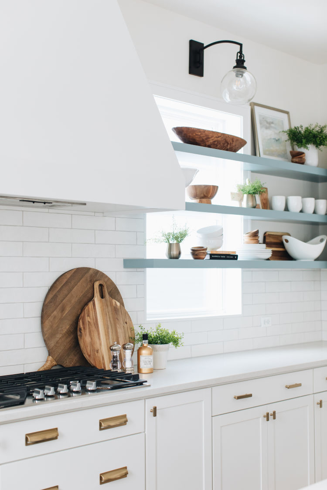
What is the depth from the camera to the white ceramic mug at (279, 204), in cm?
346.9
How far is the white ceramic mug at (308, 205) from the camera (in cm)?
358.4
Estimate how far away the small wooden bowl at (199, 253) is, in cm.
298.0
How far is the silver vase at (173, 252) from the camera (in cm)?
291.8
